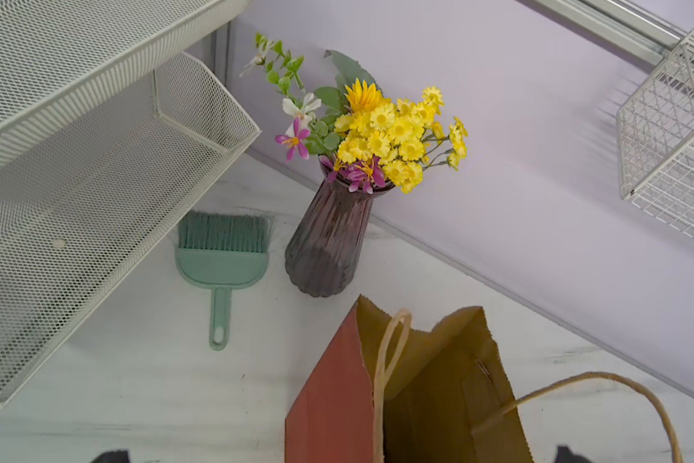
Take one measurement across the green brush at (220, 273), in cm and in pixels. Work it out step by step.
Physical span: about 18.6 cm
Edge pixels: (215, 349), (224, 215)
Span in the image = sqrt((224 - 215)^2 + (349 - 215)^2) = 134 px
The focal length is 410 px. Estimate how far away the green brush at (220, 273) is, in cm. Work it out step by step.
Distance from the camera = focal length * physical span / span in the image = 410 * 18.6 / 134 = 56.9 cm
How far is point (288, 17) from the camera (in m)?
0.563
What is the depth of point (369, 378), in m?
0.245
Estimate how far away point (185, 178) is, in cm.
47.1
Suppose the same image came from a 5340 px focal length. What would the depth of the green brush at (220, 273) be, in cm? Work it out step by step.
Distance from the camera = focal length * physical span / span in the image = 5340 * 18.6 / 134 = 741.2 cm
